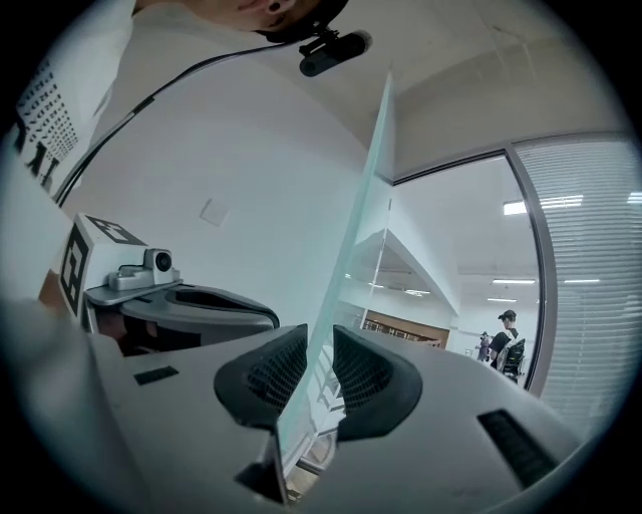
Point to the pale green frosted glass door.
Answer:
(366, 200)

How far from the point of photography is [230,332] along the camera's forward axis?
87 millimetres

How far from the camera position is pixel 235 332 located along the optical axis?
8.8 cm
